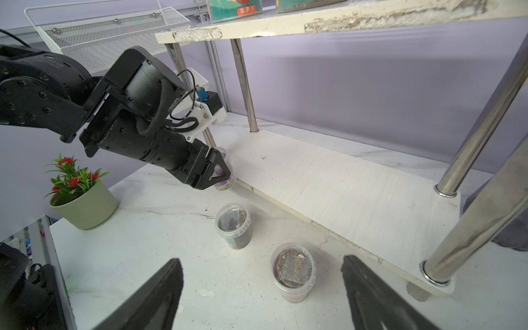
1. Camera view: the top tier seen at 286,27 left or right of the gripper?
right
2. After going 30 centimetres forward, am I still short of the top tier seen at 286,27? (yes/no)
no
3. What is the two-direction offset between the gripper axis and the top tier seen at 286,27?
right: 2.2 centimetres and up: 11.5 centimetres
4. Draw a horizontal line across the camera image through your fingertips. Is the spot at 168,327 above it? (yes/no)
no
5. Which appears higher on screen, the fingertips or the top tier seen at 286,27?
the top tier seen at 286,27
